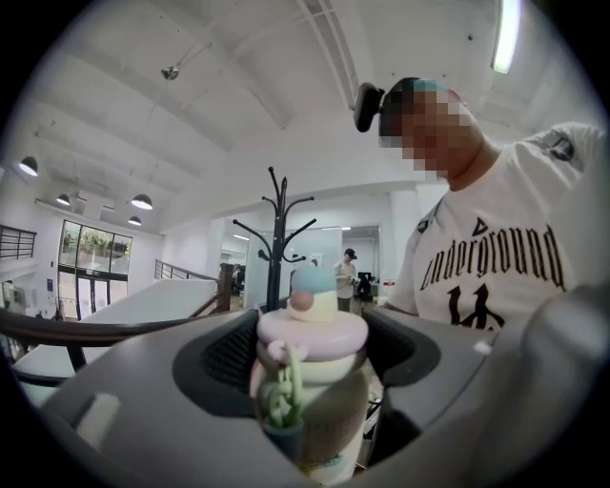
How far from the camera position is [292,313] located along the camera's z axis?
71mm

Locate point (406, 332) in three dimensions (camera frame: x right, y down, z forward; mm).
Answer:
(46, 42, 52)

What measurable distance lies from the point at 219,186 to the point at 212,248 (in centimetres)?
135.9

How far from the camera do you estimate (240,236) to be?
152.53 inches

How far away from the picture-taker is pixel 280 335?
0.210 ft

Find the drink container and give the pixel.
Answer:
[310, 387]

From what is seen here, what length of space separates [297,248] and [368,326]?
3.64 meters

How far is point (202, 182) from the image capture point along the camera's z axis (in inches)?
113.14

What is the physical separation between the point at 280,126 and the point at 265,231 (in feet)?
9.36

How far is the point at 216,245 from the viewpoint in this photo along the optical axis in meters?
2.94

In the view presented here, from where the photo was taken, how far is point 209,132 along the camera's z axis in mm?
2085

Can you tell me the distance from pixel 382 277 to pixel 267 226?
3292mm

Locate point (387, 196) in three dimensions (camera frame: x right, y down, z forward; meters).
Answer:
(1.894, -1.044, 3.072)

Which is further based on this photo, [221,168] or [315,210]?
[315,210]

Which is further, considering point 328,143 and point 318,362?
point 328,143

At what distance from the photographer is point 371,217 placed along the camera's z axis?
315.4cm

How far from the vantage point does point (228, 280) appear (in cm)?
221.5

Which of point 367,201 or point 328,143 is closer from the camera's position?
point 328,143
